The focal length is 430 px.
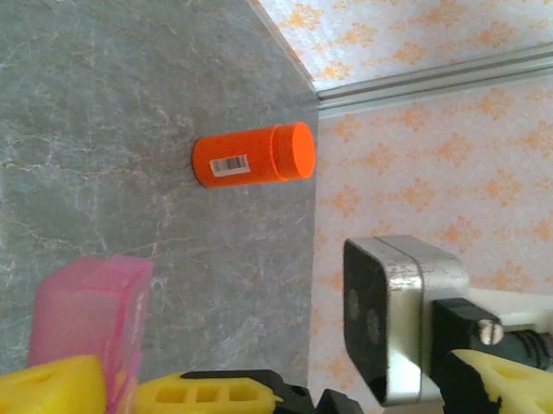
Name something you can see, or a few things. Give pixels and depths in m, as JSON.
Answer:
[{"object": "pink end box", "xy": [92, 313], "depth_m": 0.092}, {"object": "bottle", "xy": [253, 156], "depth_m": 0.385}]

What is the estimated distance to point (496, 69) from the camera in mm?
685

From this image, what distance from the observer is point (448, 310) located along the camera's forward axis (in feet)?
0.338

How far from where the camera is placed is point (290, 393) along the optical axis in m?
0.151

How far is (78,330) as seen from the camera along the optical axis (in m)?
0.092

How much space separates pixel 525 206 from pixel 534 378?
64.4 cm

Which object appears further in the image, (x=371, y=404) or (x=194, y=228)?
(x=371, y=404)

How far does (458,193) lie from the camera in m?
0.680

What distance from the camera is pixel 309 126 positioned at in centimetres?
72.3

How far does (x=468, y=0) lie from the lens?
1.929 feet

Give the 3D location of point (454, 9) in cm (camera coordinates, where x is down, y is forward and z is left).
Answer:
(-27.8, 60.4, -25.1)

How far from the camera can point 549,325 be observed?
10.3 centimetres

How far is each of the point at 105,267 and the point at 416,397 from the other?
0.294ft

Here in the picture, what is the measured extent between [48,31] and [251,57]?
0.976 ft

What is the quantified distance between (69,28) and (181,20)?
5.58 inches

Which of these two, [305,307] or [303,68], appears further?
[303,68]

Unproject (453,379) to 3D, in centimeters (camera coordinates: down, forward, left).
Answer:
(3.7, 8.9, -3.8)
